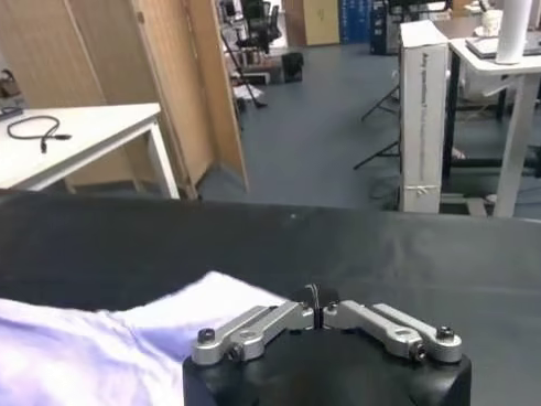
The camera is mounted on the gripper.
Prompt: quick check: point (x=415, y=128) or point (x=238, y=263) closer to cam? Answer in a sentence.
Response: It's point (x=238, y=263).

Prompt: Is point (x=203, y=77) less than 9.4ft away from where the picture was taken? True or false?
Response: True

Prompt: How much farther into the scene does point (x=205, y=152) lie than point (x=225, y=67) in feet? Tell me briefly.
Response: Something like 1.4ft.

Prompt: What is the true 3D distance from point (x=203, y=77) to point (x=205, y=152) in feet? Tell me briefly.
Response: roughly 1.5ft

Prompt: How far from point (x=415, y=128) is point (x=328, y=166) in feet? Tell me briefly.
Response: approx 4.7ft

Prompt: Hey, which is nearer the camera, point (x=328, y=166) or point (x=115, y=53)? Answer in a sentence.
Response: Point (x=115, y=53) is nearer.

